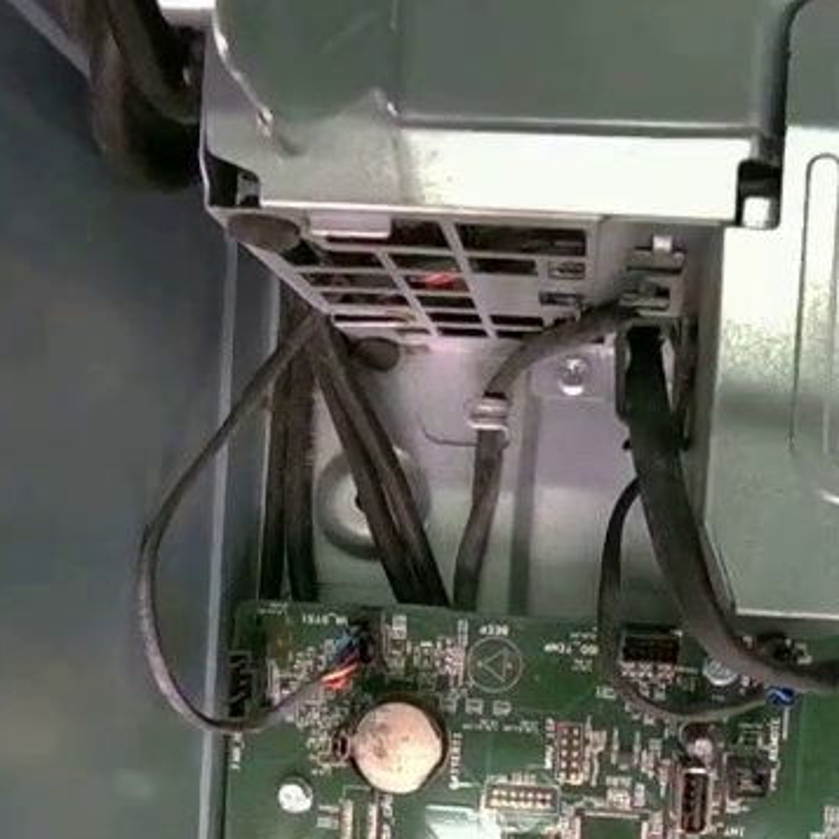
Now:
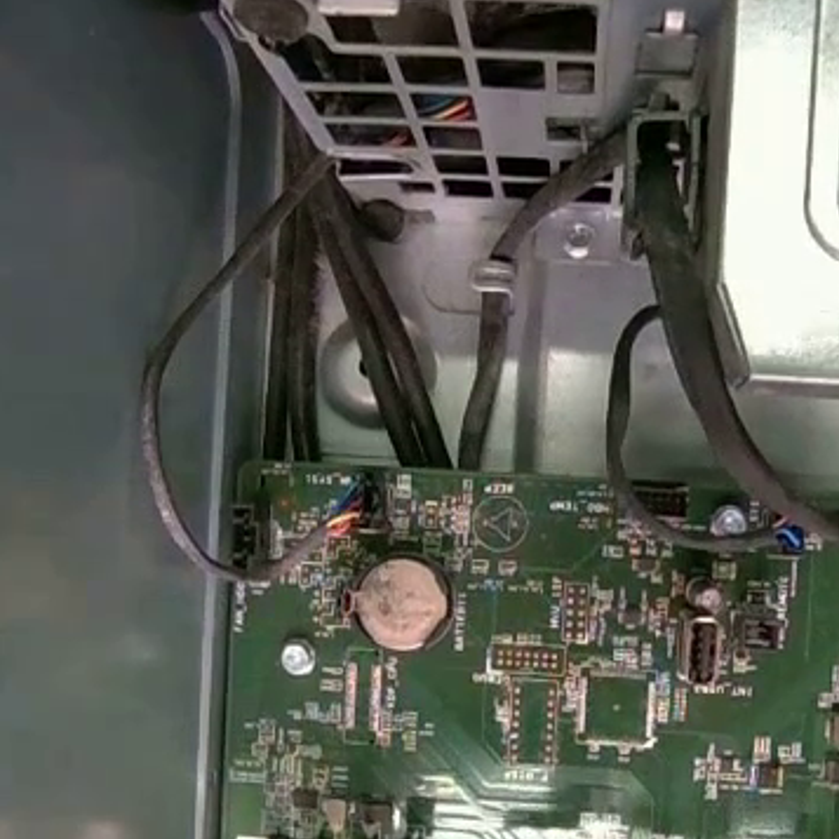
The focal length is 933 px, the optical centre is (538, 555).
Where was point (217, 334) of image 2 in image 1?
[214, 483]
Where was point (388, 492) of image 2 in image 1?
[384, 633]
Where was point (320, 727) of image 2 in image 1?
out of view
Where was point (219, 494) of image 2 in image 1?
[216, 642]
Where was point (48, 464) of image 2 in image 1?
[45, 668]
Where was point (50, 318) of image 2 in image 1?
[47, 526]
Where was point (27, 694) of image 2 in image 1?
out of view
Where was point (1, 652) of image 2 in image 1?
out of view
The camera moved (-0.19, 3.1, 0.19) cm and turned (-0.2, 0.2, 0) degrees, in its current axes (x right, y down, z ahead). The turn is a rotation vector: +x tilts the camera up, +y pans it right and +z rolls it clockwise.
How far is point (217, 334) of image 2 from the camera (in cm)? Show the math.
Same point in image 1: (214, 483)
Lens distortion: small
Without the rotation = (214, 483) rotated by (0.2, -0.2, 0) degrees = (210, 480)
Parallax in y = 480 - 334 = 146 px
Pixels from centre = 480 - 555 = -75 px
Depth = (focal length * move down - pixels from centre * move ahead) / parallax = (933 * 3.1 - (-75) * 0.19) / 146 = (2892.3 - (-14.25)) / 146 = 2906.55 / 146 = 19.9 cm
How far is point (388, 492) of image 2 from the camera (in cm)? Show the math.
Same point in image 1: (384, 633)
Lens distortion: small
Without the rotation = (384, 633) rotated by (0.2, -0.2, 0) degrees = (381, 630)
Parallax in y = 630 - 492 = 138 px
Pixels from centre = 630 - 555 = 75 px
Depth = (focal length * move down - pixels from centre * move ahead) / parallax = (933 * 3.1 - 75 * 0.19) / 138 = (2892.3 - 14.25) / 138 = 2878.05 / 138 = 20.9 cm
